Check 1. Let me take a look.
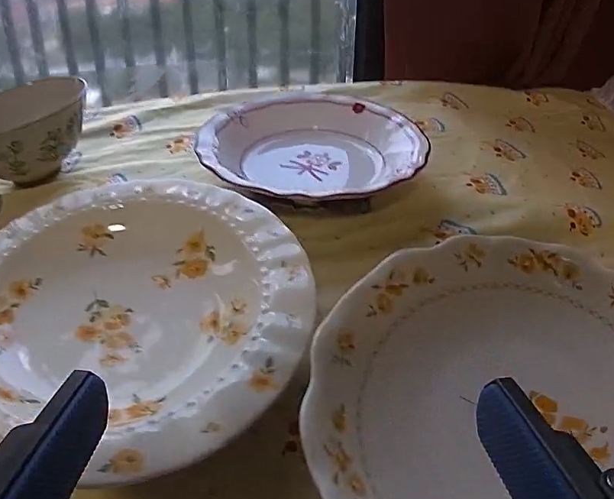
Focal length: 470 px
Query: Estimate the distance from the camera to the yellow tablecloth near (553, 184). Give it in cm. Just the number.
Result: 36.0
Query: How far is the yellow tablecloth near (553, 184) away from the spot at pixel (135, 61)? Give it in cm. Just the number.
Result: 57.5
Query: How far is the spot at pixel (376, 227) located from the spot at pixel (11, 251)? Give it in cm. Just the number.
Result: 23.3
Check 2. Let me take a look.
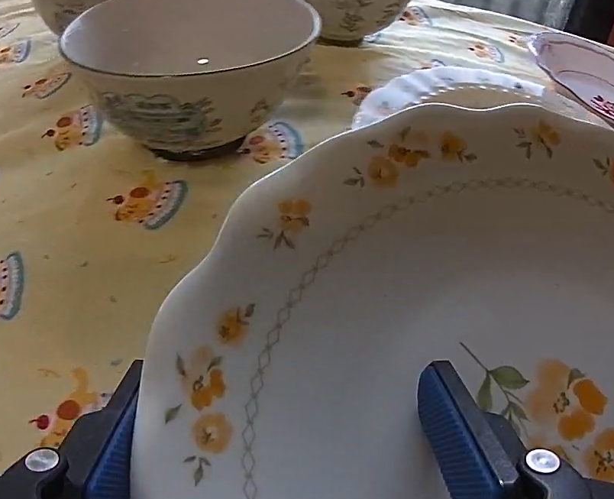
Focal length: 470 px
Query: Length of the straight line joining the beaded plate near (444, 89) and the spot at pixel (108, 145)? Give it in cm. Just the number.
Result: 19.2
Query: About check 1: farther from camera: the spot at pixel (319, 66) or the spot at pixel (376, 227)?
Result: spot at pixel (319, 66)
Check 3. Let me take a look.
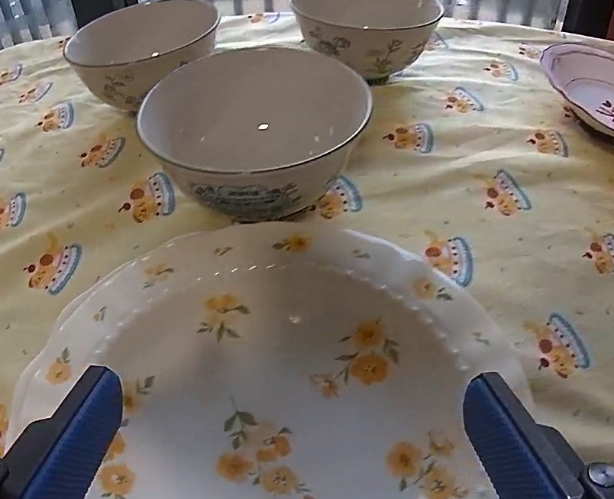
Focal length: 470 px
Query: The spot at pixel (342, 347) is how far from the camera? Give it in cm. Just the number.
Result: 20.1
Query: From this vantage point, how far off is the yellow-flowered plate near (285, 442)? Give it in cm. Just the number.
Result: 18.2
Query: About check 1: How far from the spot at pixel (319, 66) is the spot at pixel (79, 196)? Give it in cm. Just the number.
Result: 49.8
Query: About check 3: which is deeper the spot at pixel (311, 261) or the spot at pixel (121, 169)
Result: spot at pixel (121, 169)
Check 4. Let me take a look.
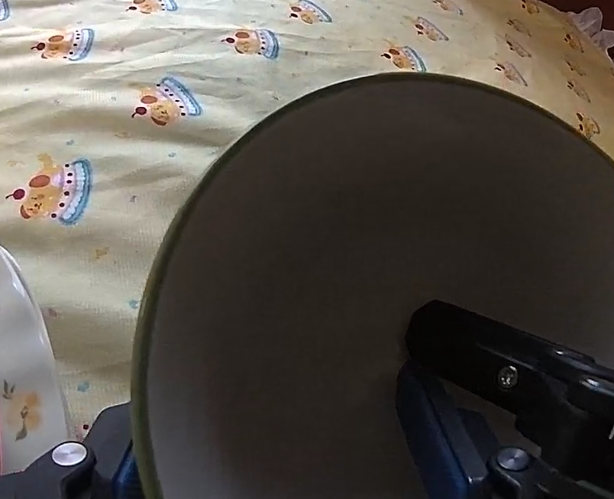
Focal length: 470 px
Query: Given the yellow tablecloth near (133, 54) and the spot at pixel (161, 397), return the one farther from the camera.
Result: yellow tablecloth near (133, 54)
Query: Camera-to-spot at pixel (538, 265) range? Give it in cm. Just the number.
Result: 12.4
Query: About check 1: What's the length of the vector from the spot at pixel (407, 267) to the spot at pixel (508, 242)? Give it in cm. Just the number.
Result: 6.5
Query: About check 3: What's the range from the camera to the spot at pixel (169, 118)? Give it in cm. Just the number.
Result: 25.3
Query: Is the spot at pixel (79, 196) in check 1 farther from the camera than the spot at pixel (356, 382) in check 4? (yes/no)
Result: Yes.
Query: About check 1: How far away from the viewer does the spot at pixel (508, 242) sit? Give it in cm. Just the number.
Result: 24.8
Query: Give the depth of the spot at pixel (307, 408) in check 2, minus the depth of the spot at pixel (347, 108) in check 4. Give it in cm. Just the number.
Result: 2.4
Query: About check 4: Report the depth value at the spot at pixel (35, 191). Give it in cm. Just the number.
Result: 16.6
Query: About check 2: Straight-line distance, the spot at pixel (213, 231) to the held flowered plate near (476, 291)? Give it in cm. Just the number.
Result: 11.7
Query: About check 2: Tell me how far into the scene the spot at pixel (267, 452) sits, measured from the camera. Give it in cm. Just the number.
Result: 10.8
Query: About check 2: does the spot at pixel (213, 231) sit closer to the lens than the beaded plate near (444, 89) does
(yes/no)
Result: Yes.
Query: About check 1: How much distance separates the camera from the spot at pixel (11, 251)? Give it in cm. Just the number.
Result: 23.7
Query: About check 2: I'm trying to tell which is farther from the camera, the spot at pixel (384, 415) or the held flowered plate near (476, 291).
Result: held flowered plate near (476, 291)
